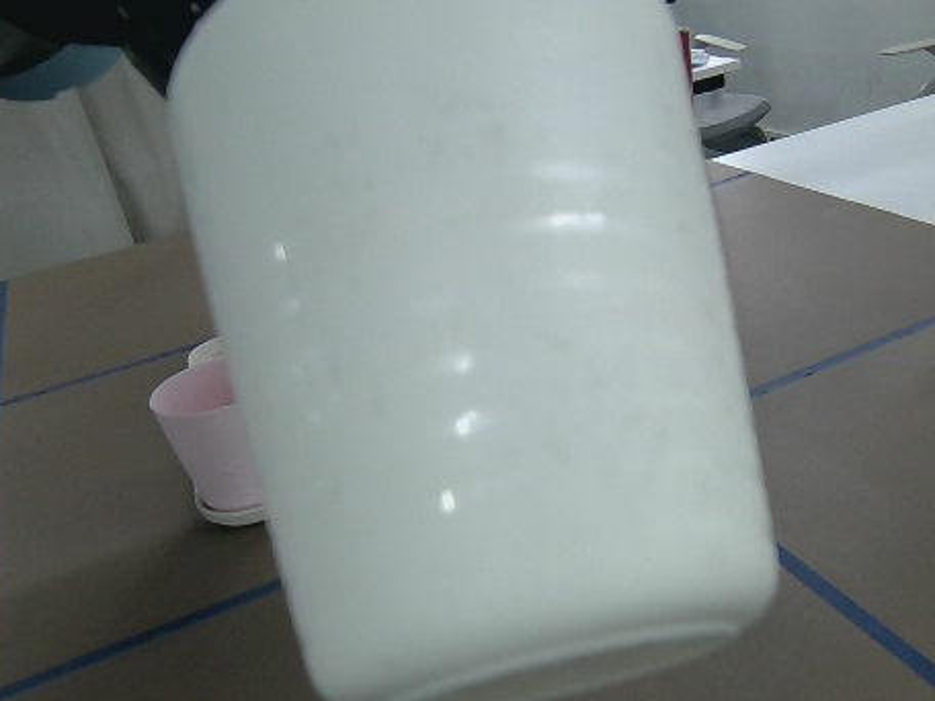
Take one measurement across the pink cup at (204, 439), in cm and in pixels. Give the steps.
Actual size ≈ 9.3 cm
Edges: (183, 372), (228, 511)
Size in the image = √((228 − 183)² + (511 − 372)²) = 146 px
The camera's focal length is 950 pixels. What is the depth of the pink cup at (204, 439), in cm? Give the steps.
Depth = focal length × actual size / size in the image = 950 × 9.3 / 146 = 60.5 cm
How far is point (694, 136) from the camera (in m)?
0.134
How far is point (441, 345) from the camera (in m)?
0.107
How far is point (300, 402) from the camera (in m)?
0.113
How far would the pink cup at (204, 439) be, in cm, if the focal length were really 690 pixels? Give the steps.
Depth = focal length × actual size / size in the image = 690 × 9.3 / 146 = 44.0 cm
